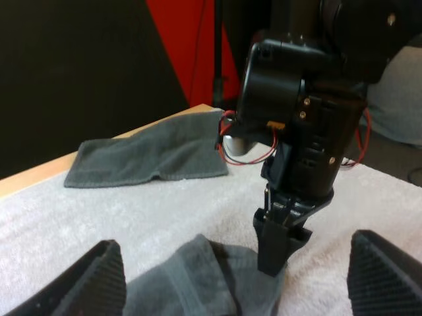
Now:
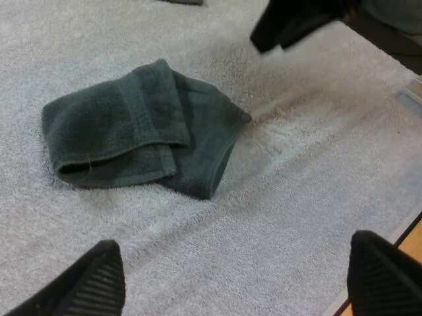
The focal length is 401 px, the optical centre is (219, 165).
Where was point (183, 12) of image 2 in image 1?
[213, 184]
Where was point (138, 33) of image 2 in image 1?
[177, 212]
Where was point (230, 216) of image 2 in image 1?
out of view
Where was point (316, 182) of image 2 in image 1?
out of view
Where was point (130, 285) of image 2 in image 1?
out of view
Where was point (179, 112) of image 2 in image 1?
[221, 281]
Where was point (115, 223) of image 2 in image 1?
out of view
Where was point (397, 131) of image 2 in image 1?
out of view
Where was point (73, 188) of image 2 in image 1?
out of view
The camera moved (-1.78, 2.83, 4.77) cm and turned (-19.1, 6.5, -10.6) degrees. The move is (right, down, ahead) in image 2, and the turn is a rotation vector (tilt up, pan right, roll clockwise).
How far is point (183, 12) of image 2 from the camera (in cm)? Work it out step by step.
Same point in image 1: (213, 184)
Lens distortion: small
Without the rotation = (213, 184) rotated by (19.1, -6.5, 10.6) degrees = (175, 41)
Shift in y = 41 − 12 = 29 px
Pixels from centre = 41 − 165 = -124 px
Depth = (focal length × move down − pixels from centre × move ahead) / shift = (401 × 2.83 − (-124) × 4.77) / 29 = (1134.83 − (-591.48)) / 29 = 1726.31 / 29 = 59.5 cm
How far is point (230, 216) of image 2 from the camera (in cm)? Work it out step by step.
Same point in image 1: out of view, so can't triangulate
Depth ≈ 39.2 cm
